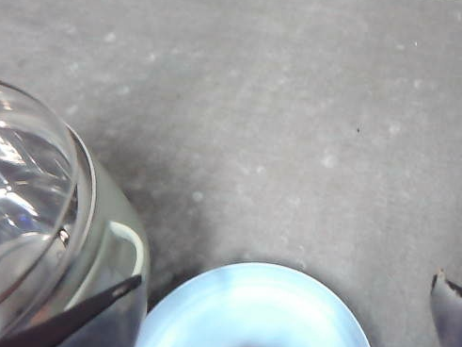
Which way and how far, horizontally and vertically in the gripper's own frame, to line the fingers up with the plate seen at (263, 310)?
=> You'd move 2.1 cm to the left and 14.6 cm down.
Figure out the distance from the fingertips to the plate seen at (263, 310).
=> 24.3 cm from the fingertips.
